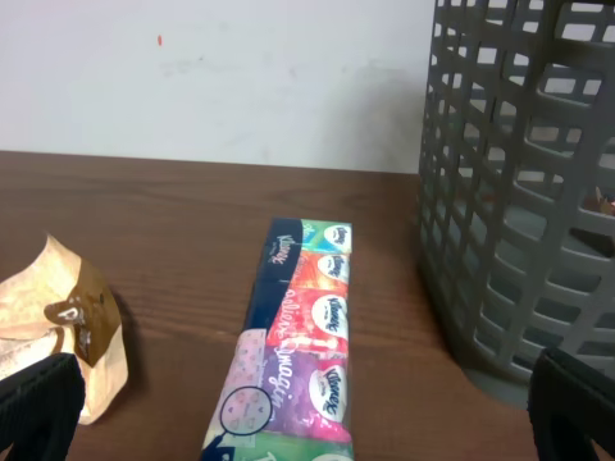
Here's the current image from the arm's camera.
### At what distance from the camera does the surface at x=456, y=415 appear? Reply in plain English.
The surface at x=456, y=415 sits about 28.3 cm away.

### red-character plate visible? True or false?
false

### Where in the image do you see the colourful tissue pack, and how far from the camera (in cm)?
x=296, y=346, 24.4 cm

